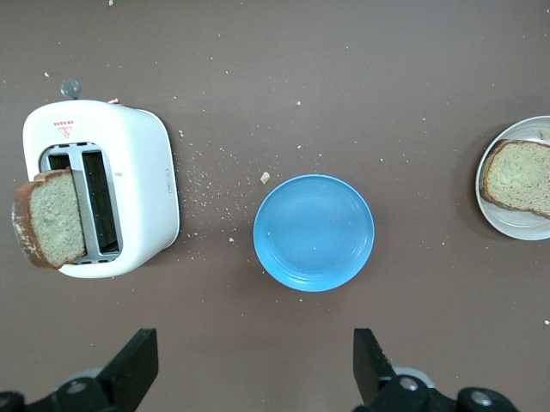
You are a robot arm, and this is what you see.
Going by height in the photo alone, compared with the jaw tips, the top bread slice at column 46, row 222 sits higher.
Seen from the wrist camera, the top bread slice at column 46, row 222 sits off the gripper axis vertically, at 31 mm up.
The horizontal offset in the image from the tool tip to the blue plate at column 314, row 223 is 70 mm to the right.
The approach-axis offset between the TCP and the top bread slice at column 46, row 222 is 195 mm.
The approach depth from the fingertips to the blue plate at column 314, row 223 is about 397 mm.
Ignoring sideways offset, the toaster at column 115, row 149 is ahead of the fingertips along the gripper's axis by 237 mm.
